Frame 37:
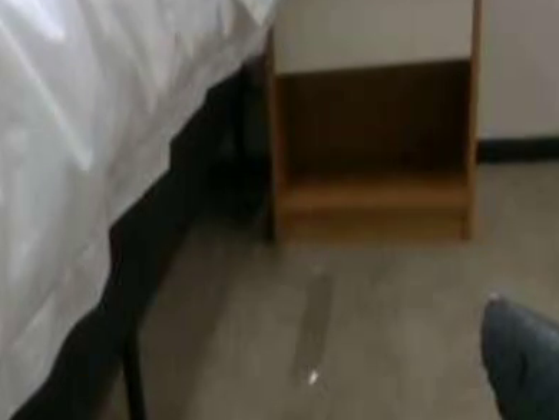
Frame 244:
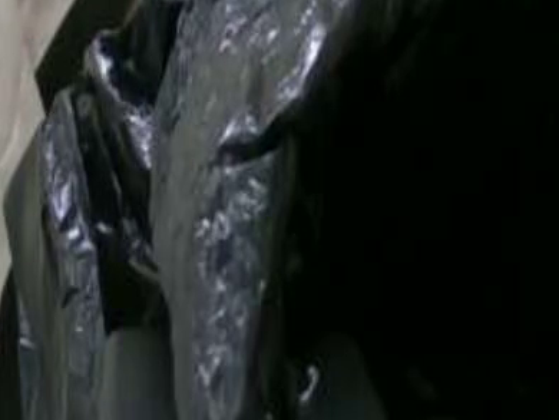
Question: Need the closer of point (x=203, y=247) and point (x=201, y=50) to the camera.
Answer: point (x=203, y=247)

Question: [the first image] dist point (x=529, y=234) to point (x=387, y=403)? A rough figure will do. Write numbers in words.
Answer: fifty-eight centimetres

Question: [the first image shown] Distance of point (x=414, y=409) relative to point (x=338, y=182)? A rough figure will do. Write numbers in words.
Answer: sixty centimetres

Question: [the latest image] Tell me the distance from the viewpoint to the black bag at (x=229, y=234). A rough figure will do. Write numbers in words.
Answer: nine centimetres

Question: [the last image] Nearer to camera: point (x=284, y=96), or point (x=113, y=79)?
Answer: point (x=284, y=96)

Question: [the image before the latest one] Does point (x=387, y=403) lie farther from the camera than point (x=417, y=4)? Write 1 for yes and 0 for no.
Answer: 0

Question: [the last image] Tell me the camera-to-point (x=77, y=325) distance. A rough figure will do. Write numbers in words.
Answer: thirteen centimetres

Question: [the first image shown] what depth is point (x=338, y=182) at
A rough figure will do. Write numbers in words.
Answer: one hundred fifty-nine centimetres

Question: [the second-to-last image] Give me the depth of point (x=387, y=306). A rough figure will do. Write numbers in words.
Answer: one hundred thirty centimetres

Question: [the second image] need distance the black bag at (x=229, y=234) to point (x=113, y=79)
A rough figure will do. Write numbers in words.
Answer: seven centimetres

